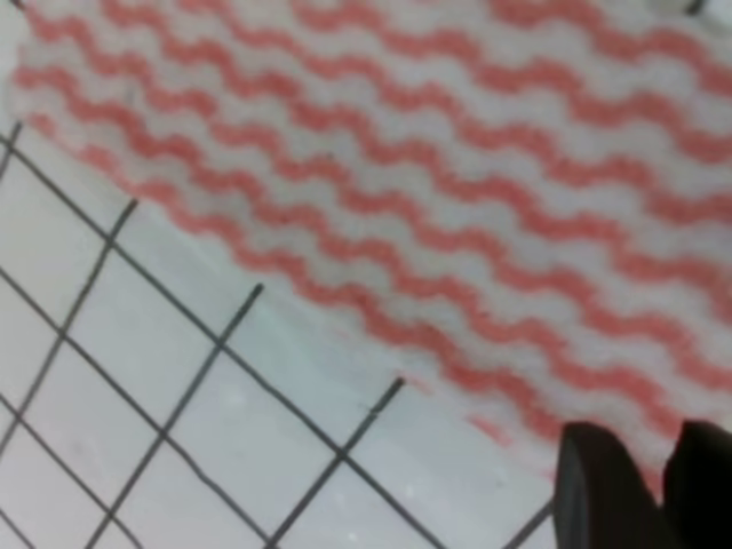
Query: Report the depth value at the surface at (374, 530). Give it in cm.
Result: 21.7
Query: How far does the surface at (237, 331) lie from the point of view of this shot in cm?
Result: 22.5
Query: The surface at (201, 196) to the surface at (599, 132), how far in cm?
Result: 11.8
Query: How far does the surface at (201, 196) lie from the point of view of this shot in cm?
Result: 22.0
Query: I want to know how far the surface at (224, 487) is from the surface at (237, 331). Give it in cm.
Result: 5.4
